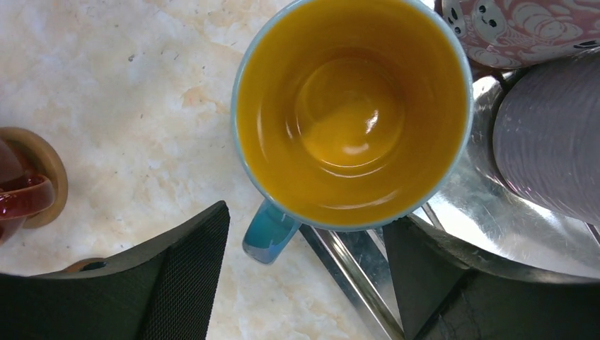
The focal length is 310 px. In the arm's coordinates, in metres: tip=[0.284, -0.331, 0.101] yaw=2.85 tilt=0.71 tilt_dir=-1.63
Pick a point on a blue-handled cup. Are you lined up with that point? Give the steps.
Blue-handled cup: pixel (353, 102)
Spot straight below the gripper: (305, 209)
Offset right in the picture ≈ 0.022 m
Offset up in the picture ≈ 0.051 m
Picture right, in the arm's axes = (cos(yaw), sin(yaw)) = (cos(2.85), sin(2.85)) = (-0.958, 0.287)
Picture up, in the arm's axes = (-sin(yaw), cos(yaw)) = (-0.287, -0.958)
Move = offset right × picture right + offset up × picture up = 0.022 × (-0.958, 0.287) + 0.051 × (-0.287, -0.958) = (-0.036, -0.043) m
New position = tip + move = (0.284, -0.331) + (-0.036, -0.043) = (0.248, -0.374) m
Distance to move = √((-0.036)² + (-0.043)²) = 0.056 m
Lined up (within 0.02 m)? 0.056 ≥ 0.02, so no
